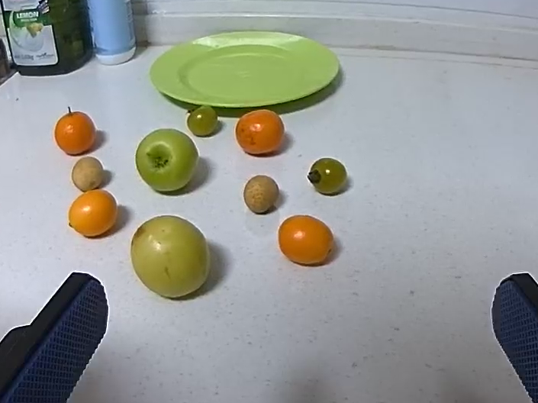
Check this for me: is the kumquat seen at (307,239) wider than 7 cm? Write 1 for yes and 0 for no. 0
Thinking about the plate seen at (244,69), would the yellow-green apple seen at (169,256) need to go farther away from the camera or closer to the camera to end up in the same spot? Farther
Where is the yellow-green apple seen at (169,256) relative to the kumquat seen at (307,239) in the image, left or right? Left
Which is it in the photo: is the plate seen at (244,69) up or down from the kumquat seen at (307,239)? Up
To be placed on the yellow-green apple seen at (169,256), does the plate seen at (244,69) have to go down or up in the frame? Down
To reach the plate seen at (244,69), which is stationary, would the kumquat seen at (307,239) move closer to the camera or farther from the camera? Farther
